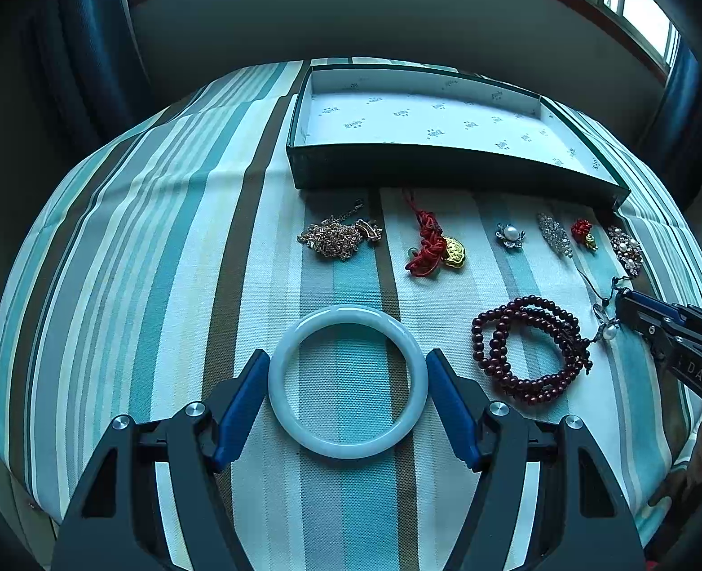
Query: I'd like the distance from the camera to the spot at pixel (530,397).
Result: 105mm
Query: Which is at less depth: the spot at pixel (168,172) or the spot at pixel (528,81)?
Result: the spot at pixel (168,172)
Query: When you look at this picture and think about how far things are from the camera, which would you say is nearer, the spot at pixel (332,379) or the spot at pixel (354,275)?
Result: the spot at pixel (332,379)
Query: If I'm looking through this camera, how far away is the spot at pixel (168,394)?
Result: 111mm
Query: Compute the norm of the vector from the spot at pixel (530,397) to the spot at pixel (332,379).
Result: 97mm
